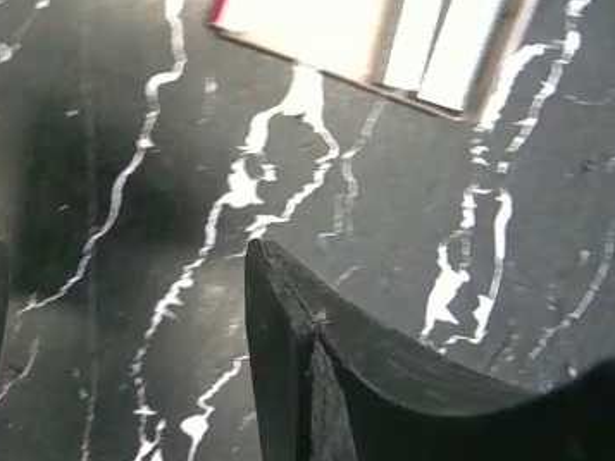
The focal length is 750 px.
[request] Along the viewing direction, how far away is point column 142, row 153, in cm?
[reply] 19.3 centimeters
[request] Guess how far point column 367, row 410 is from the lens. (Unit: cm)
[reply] 6.6 centimeters
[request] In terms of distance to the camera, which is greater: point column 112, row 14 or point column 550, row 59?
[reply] Point column 550, row 59
